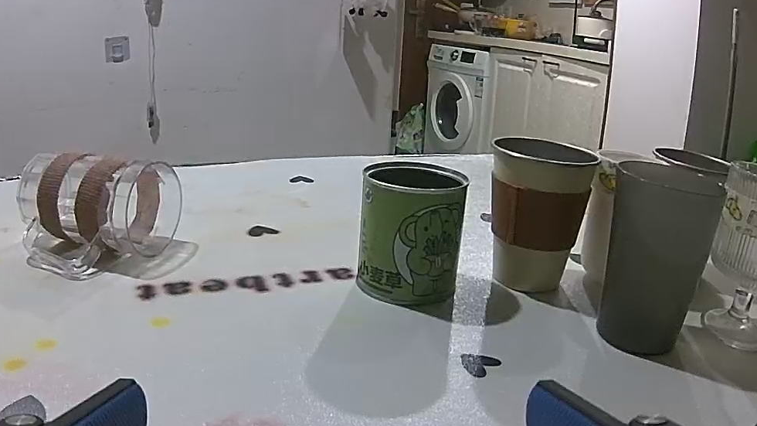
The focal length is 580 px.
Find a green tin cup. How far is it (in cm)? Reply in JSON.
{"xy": [412, 204], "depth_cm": 36.2}
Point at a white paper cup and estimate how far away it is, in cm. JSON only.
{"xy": [541, 179], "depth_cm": 36.8}
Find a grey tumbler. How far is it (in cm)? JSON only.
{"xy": [666, 218], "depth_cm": 29.3}
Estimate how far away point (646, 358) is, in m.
0.325
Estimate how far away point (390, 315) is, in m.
0.373
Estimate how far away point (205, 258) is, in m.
0.443
